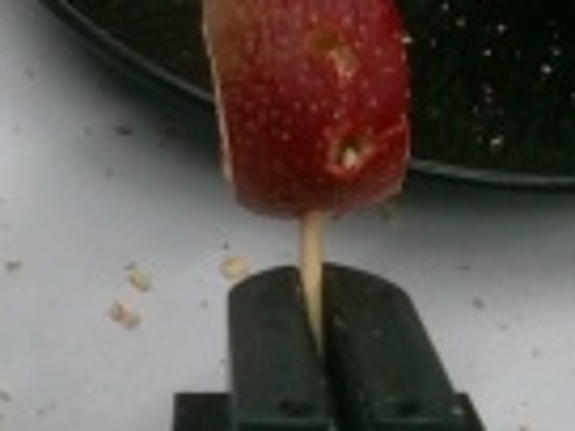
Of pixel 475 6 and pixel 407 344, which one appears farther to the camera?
pixel 475 6

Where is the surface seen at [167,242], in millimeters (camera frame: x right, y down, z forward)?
(-22, 5, 168)

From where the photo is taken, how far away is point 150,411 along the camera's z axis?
0.471 ft

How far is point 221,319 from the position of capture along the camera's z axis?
0.158 m

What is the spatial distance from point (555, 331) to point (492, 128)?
0.039m

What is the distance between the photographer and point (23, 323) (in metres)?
0.151

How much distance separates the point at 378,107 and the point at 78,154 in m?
0.106

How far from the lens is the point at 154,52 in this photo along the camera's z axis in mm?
169

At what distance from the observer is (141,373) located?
0.148 m

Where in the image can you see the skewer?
[310,238]

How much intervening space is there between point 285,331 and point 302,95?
0.075 ft

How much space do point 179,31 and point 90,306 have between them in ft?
0.195

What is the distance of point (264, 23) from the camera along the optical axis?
84mm

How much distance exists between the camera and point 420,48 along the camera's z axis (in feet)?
0.664

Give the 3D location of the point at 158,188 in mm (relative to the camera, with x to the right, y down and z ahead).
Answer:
(-25, -5, 176)

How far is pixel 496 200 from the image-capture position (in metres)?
0.189

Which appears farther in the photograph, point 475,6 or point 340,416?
point 475,6
